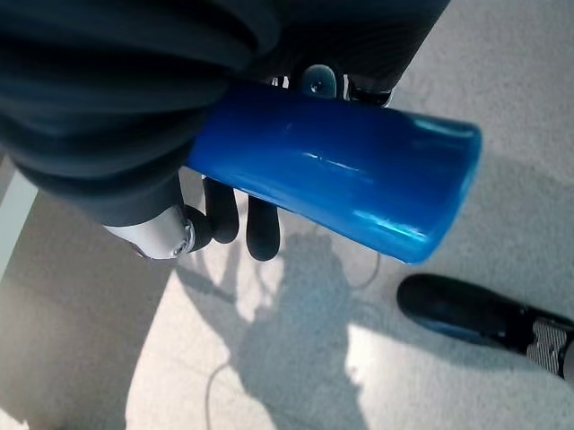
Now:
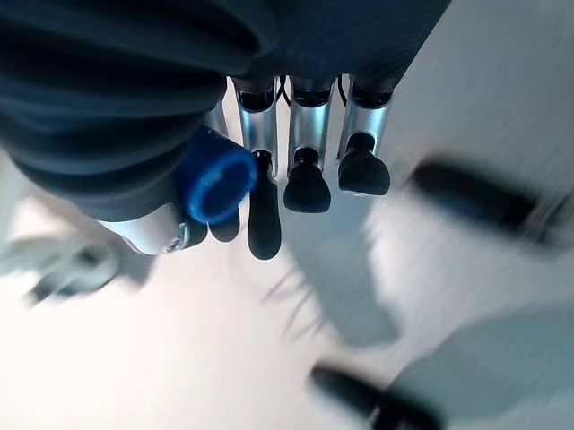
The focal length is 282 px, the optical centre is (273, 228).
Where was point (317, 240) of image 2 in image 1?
[298, 408]
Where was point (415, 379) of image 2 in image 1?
out of view
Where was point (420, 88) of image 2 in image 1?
hidden
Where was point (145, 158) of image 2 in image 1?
on the gripper
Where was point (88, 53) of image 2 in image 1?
on the gripper
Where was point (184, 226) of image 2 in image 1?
on the gripper
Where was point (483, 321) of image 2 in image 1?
out of view
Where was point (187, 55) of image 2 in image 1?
on the gripper
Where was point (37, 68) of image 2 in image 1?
on the gripper
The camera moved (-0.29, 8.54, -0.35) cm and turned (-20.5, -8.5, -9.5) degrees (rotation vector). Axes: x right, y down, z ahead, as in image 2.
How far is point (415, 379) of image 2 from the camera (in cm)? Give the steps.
Match in image 1: out of view, so can't triangulate
Depth by eye: about 43.3 cm
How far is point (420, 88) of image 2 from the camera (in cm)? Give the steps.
Match in image 1: hidden, so can't triangulate
Depth by eye: about 37.5 cm
